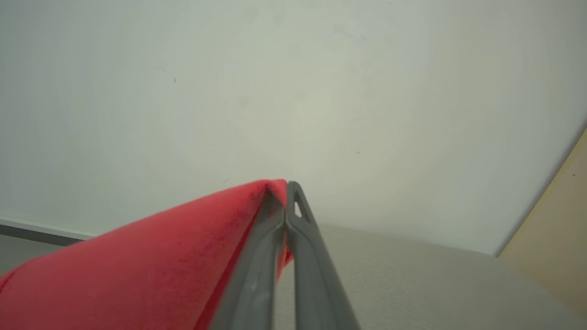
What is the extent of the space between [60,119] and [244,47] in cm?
52.1

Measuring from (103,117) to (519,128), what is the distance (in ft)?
3.925

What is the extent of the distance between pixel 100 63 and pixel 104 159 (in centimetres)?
24.8

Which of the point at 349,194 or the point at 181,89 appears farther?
the point at 349,194

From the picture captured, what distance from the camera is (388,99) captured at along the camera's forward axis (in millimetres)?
603

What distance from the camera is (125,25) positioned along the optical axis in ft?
1.635

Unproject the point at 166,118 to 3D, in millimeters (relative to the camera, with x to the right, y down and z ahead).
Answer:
(-339, -170, 587)

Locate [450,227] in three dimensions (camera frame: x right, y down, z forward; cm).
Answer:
(55.1, 15.8, 77.1)

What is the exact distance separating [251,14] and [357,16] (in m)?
0.252

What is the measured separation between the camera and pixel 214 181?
26.22 inches

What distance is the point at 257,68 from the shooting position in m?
0.566

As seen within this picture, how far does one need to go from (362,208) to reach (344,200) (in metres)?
0.068

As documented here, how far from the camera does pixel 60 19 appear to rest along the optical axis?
47.5 centimetres

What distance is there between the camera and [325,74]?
57.7cm

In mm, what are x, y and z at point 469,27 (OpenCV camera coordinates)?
(439, -387, 529)

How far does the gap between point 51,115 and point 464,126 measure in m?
1.141

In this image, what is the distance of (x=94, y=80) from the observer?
534 mm

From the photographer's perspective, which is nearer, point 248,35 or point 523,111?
point 248,35

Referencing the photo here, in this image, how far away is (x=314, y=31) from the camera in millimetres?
544

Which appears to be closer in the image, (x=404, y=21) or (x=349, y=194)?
(x=404, y=21)

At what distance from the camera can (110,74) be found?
1.749ft
